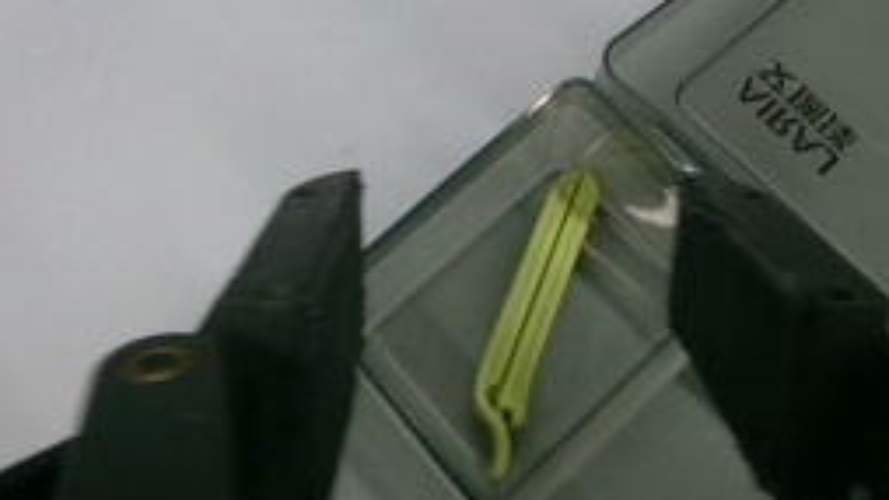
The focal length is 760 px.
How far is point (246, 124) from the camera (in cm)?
18.6
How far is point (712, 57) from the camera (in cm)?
17.4
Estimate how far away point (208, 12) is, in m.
0.20
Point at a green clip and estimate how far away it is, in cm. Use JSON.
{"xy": [533, 302], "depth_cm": 16.5}
